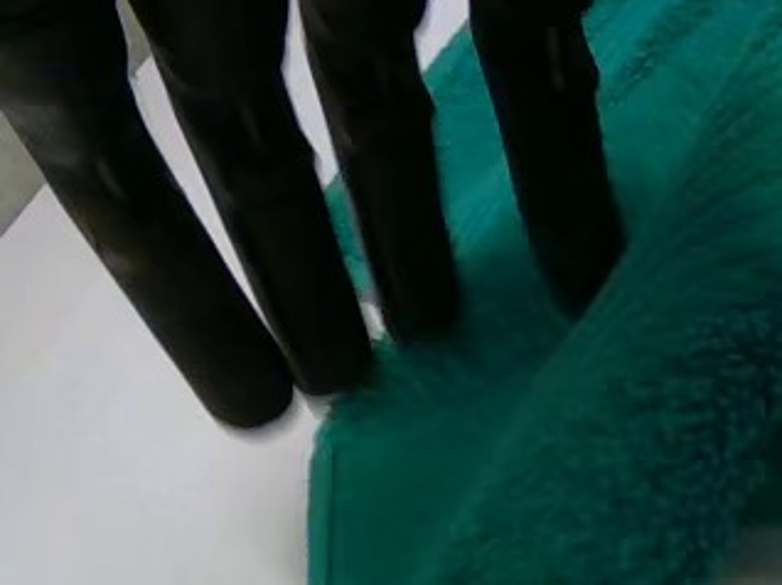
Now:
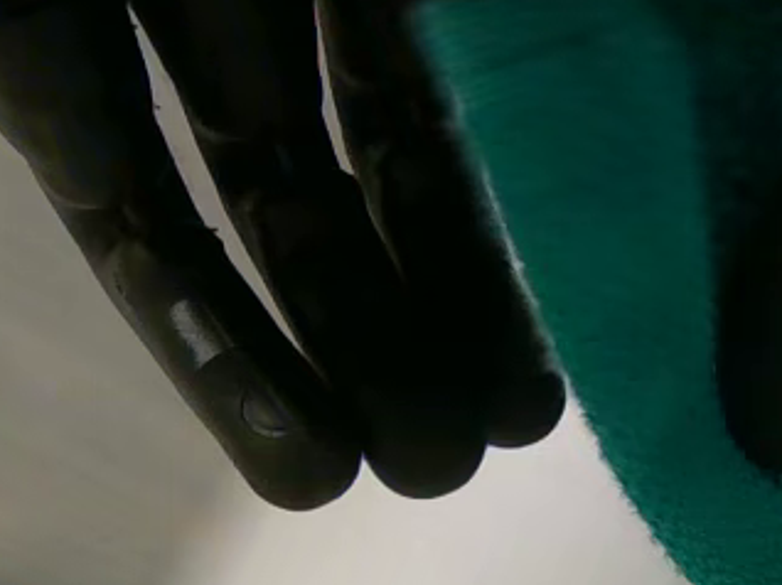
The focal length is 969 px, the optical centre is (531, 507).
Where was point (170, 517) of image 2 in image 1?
out of view
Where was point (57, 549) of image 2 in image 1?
out of view
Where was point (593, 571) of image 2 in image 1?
out of view
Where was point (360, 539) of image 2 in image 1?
out of view
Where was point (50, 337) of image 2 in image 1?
out of view
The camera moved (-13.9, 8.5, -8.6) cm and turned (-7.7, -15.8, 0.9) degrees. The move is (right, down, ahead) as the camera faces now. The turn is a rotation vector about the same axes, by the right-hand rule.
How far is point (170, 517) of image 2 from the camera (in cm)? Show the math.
In image 1: out of view, so can't triangulate
Depth by eye ≈ 61.9 cm
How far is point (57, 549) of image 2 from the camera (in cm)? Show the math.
In image 1: out of view, so can't triangulate
Depth by eye ≈ 59.6 cm
